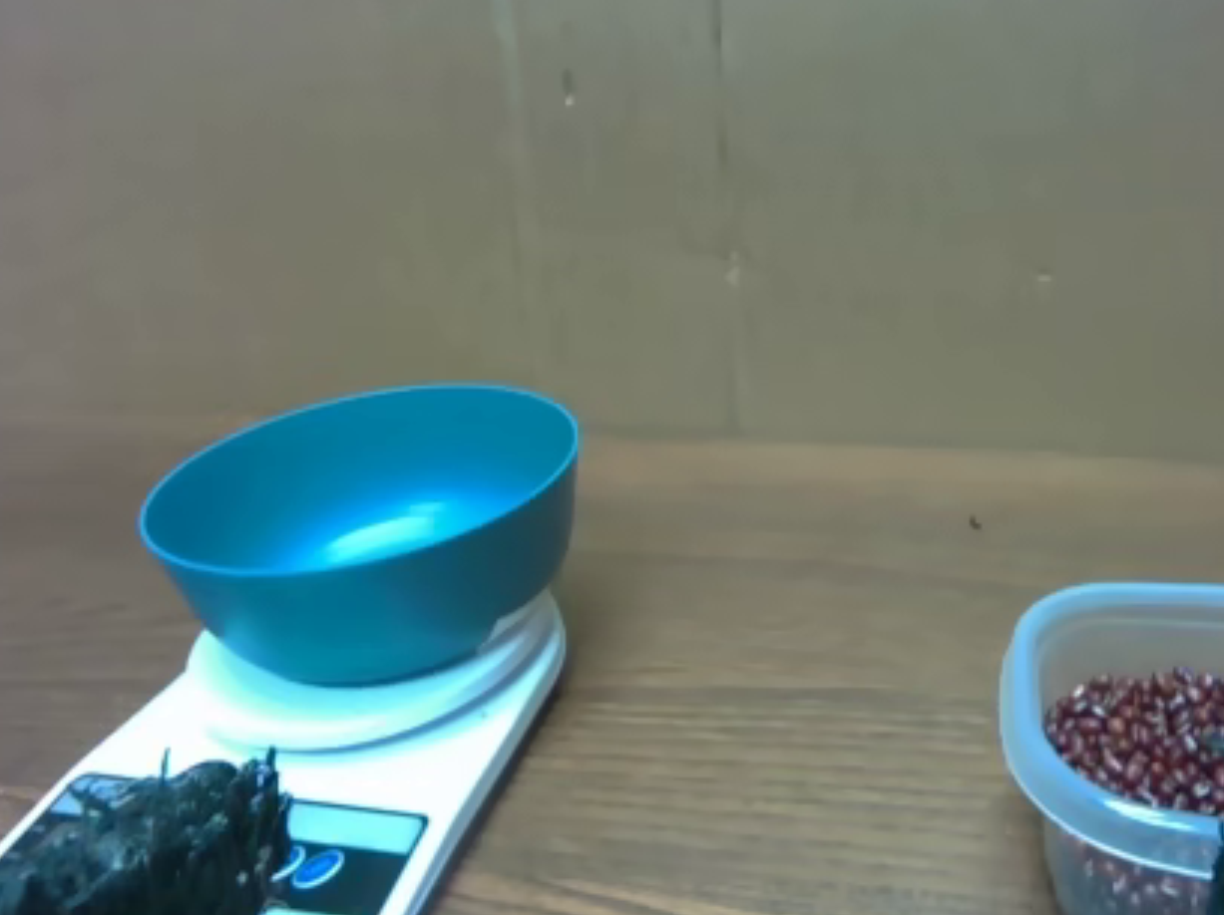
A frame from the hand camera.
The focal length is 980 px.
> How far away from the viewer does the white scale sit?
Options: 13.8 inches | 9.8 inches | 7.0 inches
13.8 inches
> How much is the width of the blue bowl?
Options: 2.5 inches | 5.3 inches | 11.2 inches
5.3 inches
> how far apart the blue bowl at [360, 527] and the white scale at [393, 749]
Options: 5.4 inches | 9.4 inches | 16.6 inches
5.4 inches
